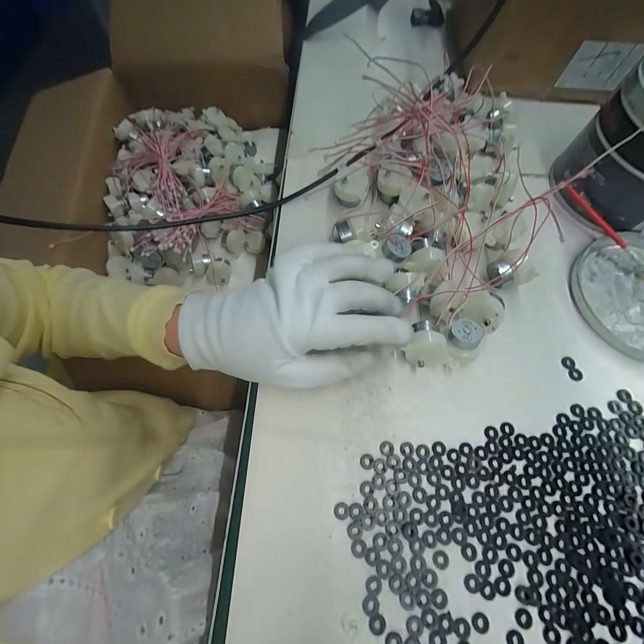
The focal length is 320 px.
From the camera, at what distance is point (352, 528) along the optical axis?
0.709 feet

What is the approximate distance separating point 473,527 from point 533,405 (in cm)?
10.5

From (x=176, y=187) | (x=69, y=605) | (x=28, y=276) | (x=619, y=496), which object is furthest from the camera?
(x=176, y=187)

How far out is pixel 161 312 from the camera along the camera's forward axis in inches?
10.08

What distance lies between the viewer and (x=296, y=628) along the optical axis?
0.640 ft

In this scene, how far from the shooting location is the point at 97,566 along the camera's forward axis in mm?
184

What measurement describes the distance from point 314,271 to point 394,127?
16.8 cm

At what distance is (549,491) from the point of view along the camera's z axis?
0.756 ft

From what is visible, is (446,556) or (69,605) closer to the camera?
(69,605)

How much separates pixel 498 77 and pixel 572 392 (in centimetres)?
37.2

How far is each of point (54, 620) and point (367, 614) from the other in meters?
0.170

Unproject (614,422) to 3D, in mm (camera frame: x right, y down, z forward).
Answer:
(232, 79, 250)

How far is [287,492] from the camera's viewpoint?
8.85 inches

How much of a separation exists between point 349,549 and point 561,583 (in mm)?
142

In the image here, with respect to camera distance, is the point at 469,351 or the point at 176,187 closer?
the point at 469,351

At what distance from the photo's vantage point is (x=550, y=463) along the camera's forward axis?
237mm

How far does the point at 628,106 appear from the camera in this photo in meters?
0.277

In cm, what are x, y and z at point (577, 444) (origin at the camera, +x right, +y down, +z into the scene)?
(19.7, 9.5, 24.3)

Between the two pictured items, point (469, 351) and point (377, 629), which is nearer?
point (377, 629)

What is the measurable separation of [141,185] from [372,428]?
1.483ft

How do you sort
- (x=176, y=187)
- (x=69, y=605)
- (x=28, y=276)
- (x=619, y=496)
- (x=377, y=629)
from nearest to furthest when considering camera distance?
(x=69, y=605), (x=377, y=629), (x=619, y=496), (x=28, y=276), (x=176, y=187)

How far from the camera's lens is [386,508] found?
8.74 inches

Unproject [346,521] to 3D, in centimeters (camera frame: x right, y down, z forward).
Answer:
(1.7, 13.7, 21.7)
